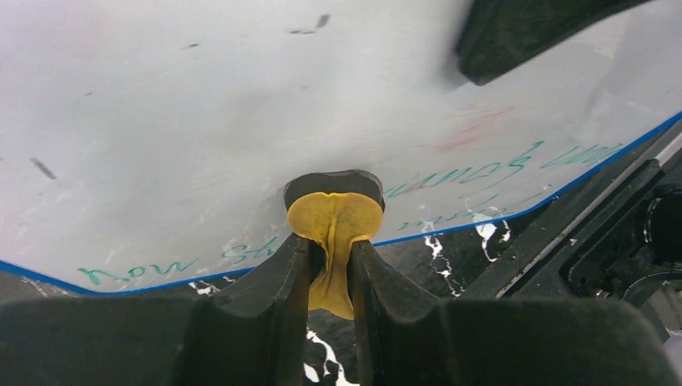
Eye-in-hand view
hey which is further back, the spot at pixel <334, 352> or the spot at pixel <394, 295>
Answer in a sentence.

Out of the spot at pixel <334, 352> and the spot at pixel <394, 295>, the one further from the camera is the spot at pixel <334, 352>.

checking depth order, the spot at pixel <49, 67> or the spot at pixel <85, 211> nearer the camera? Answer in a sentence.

In the comparison between the spot at pixel <49, 67> and the spot at pixel <85, 211>, the closer to the camera is the spot at pixel <49, 67>.

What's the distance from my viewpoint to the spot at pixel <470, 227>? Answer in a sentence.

The range from the camera to the spot at pixel <470, 227> is 26 centimeters.

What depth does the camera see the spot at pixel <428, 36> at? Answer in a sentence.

The camera's distance to the spot at pixel <428, 36> comes out to 8 centimeters.

